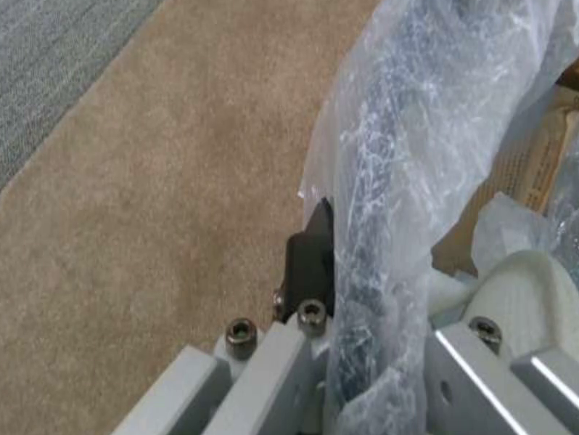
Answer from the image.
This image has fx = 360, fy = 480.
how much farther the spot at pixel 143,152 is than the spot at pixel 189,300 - 9 cm
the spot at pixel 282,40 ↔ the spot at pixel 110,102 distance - 29 cm
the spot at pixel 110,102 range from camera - 53 cm
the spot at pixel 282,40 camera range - 64 cm
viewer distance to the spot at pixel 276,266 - 44 cm
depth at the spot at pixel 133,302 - 40 cm
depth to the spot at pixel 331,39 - 66 cm
